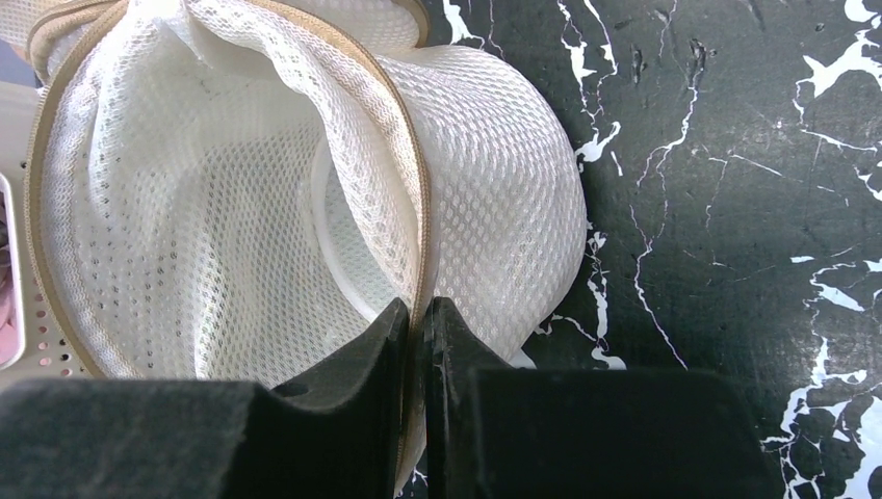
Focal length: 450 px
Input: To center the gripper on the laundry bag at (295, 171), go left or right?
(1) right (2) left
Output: 2
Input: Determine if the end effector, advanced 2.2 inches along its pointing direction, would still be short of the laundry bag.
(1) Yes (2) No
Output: 1
